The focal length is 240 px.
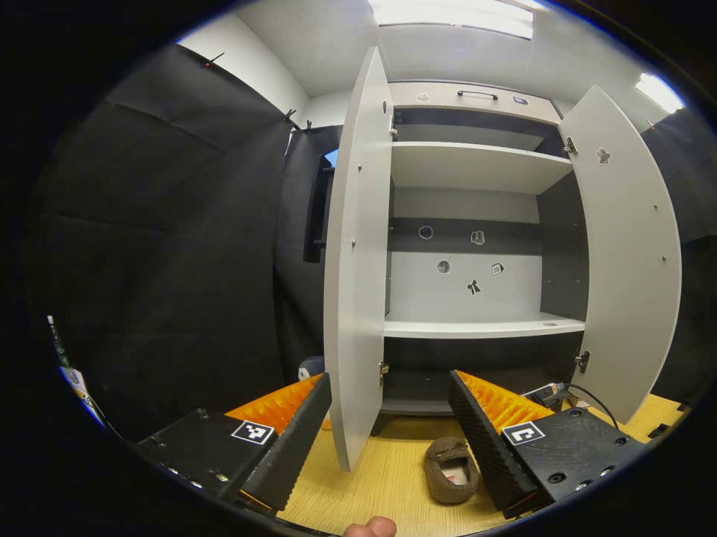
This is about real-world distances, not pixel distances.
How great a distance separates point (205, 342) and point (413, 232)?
777 mm

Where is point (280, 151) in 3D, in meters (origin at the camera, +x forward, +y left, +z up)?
(0.934, 0.379, 0.597)

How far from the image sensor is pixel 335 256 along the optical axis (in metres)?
0.22

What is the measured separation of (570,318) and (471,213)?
44.1cm

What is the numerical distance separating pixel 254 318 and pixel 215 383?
321 millimetres

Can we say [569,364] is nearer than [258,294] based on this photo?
Yes

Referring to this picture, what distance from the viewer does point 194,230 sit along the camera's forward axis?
61.3cm

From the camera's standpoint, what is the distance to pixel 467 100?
424 mm

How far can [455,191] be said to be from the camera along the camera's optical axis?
64.6 centimetres

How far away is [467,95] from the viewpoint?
422 mm

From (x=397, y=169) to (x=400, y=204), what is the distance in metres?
0.14

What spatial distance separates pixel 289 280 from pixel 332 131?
0.80 meters

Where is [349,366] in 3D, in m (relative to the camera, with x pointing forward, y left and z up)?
(0.240, 0.013, -0.120)

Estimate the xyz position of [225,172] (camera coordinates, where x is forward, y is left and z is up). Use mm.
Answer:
(697, 491, 381)

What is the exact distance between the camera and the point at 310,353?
903mm

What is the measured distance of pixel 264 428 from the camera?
7.5 cm

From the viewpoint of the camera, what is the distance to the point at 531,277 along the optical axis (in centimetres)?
58.7

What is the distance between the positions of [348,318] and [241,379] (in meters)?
0.76

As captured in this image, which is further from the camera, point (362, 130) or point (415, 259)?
point (415, 259)

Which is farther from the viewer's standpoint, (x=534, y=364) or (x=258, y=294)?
(x=258, y=294)

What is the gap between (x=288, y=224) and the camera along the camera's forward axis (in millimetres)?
913

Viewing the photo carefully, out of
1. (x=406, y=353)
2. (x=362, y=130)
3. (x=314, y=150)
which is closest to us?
(x=362, y=130)

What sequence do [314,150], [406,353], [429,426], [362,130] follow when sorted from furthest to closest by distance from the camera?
[314,150], [406,353], [429,426], [362,130]
